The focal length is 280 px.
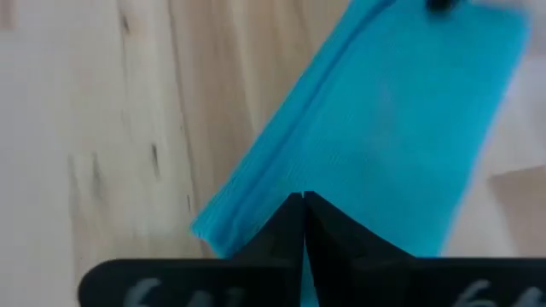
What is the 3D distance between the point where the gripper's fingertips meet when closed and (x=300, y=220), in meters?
0.03

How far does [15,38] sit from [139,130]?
7.8cm

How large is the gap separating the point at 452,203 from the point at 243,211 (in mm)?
116

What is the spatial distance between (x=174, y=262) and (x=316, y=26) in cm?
16.8

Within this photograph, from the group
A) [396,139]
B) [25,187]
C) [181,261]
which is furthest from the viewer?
[396,139]

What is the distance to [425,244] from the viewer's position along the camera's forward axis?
14.5cm

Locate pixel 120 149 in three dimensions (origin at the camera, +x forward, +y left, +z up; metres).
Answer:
(0.134, 0.075, 0.003)

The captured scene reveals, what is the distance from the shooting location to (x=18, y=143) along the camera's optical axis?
127 millimetres

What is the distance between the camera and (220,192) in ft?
0.44

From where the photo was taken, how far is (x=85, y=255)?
0.395 feet

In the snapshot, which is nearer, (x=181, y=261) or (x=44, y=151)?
(x=181, y=261)

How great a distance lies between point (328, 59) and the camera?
0.16m

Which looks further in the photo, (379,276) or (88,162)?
(88,162)

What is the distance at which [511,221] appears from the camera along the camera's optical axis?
0.16 metres

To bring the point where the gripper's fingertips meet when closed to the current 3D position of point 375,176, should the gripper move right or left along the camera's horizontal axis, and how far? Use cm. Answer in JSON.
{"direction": "right", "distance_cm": 4.4}

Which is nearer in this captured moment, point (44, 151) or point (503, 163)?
point (44, 151)

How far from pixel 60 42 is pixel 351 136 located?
6.31 inches

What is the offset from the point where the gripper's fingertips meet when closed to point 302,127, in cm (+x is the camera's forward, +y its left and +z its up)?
(3.9, -0.4, 3.5)

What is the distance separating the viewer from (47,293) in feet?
0.38

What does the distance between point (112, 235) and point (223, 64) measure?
102 mm

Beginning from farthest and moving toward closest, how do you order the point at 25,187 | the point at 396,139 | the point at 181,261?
the point at 396,139, the point at 25,187, the point at 181,261

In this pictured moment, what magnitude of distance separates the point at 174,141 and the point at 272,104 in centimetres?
5.5

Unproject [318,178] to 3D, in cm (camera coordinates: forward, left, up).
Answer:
(14.4, -2.2, -1.2)

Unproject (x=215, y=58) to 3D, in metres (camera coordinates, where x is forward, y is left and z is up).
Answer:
(0.153, 0.033, 0.055)

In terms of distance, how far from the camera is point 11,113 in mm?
130

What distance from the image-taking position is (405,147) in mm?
155

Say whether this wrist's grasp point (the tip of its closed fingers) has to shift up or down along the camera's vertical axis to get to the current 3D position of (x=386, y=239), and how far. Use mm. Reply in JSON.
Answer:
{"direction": "down", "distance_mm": 24}
